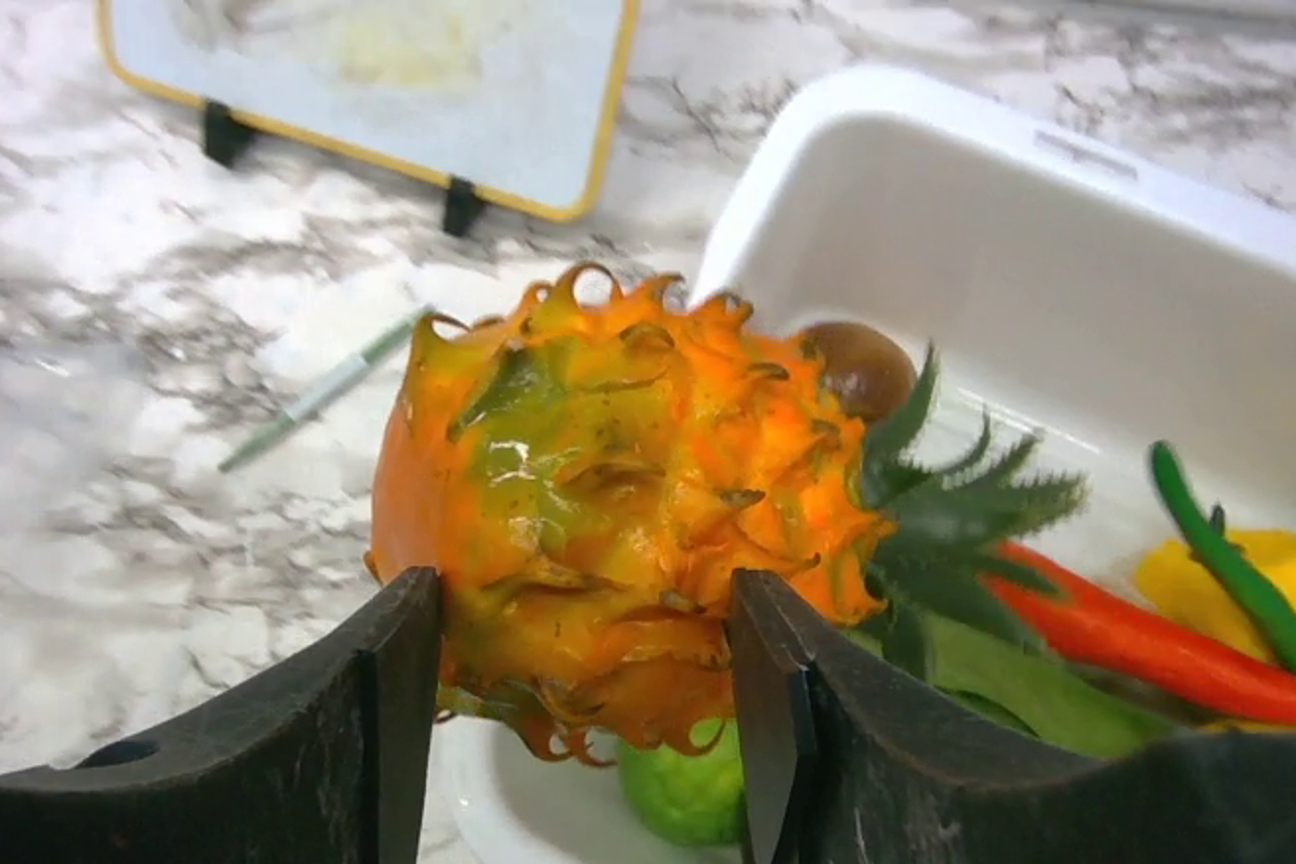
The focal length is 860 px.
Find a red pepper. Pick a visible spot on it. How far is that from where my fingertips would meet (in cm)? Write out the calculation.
Where the fingertips would meet: at (592, 585), depth ≈ 14.9 cm
Red pepper: at (1103, 632), depth ≈ 33.4 cm
Ahead = object depth - fingertip depth = 33.4 - 14.9 = 18.5 cm
Right of the fingertips ≈ 19.2 cm
Down from the fingertips ≈ 4.2 cm
Distance = √(ahead² + right² + down²) = √(18.5² + 19.2² + 4.2²) = 27.0 cm
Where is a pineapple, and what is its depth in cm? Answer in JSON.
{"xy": [628, 454], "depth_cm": 13.8}
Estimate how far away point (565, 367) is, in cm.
14.5
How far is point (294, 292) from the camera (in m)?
0.466
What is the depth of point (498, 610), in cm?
13.6
